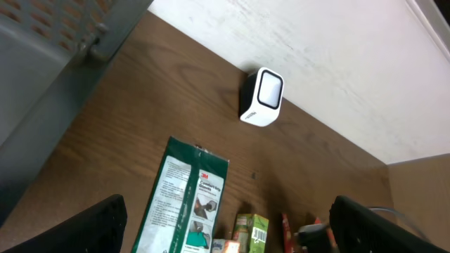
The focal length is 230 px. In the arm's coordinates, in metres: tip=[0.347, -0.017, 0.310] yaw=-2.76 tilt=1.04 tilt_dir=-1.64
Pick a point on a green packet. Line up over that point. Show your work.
Green packet: at (180, 216)
Where the gripper would land: (95, 222)
Offset right in the picture ≈ 0.126 m
Offset up in the picture ≈ 0.012 m
Picture right, in the arm's axes = (cos(yaw), sin(yaw)) = (cos(-2.76), sin(-2.76)) = (-0.928, -0.372)
Picture up, in the arm's axes = (-sin(yaw), cos(yaw)) = (0.372, -0.928)
Move = offset right × picture right + offset up × picture up = 0.126 × (-0.928, -0.372) + 0.012 × (0.372, -0.928) = (-0.112, -0.058) m
Goal = tip + move = (0.347, -0.017) + (-0.112, -0.058) = (0.235, -0.075) m
Length of the move = √((-0.112)² + (-0.058)²) = 0.126 m
Lined up to begin with (within 0.02 m)? 0.126 ≥ 0.02, so no
